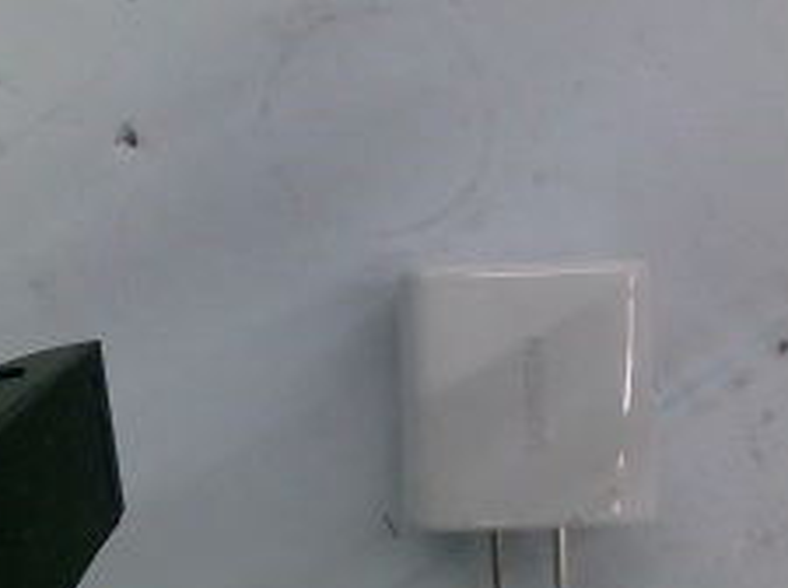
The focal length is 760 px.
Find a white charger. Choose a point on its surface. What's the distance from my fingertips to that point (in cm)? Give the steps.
Where the fingertips would meet: at (471, 411), depth ≈ 11.4 cm
White charger: at (527, 376), depth ≈ 13.7 cm
Ahead = object depth - fingertip depth = 13.7 - 11.4 = 2.3 cm
Right of the fingertips ≈ 1.2 cm
Down from the fingertips ≈ -0.5 cm
Distance = sqrt(ahead^2 + right^2 + down^2) = sqrt(2.3^2 + 1.2^2 + (-0.5)^2) = 2.6 cm
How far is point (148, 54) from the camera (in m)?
0.16
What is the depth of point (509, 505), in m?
0.14
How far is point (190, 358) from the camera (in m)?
0.16
